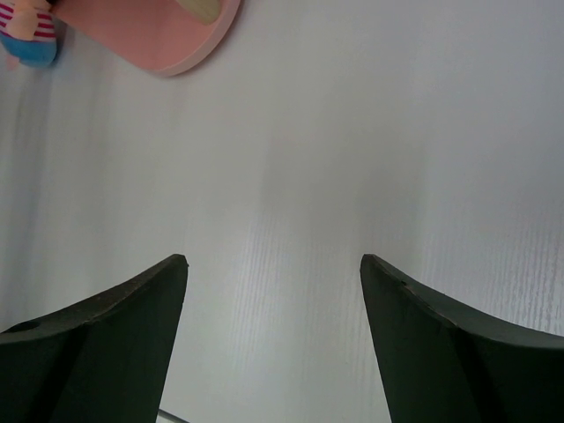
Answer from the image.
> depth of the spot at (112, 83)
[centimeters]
~45.6 centimetres
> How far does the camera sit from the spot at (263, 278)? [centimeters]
~32.8 centimetres
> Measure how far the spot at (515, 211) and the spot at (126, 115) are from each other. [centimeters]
~43.1 centimetres
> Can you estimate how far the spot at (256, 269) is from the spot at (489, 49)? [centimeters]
~26.7 centimetres
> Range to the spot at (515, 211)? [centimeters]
~24.6 centimetres
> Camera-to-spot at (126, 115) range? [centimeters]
~43.7 centimetres
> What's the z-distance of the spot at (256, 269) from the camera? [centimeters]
~33.3 centimetres
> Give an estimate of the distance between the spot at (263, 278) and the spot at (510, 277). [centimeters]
~19.9 centimetres
